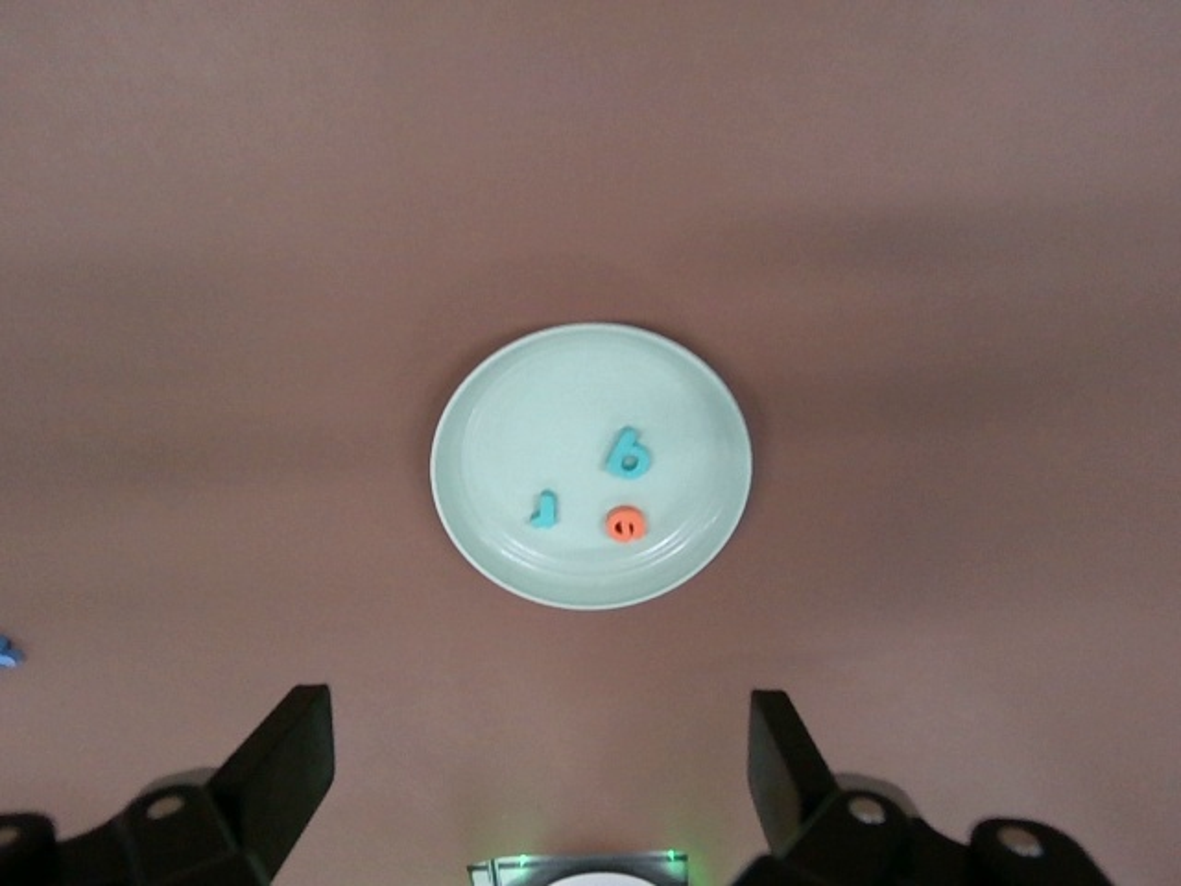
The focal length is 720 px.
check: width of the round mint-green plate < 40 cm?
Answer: Yes.
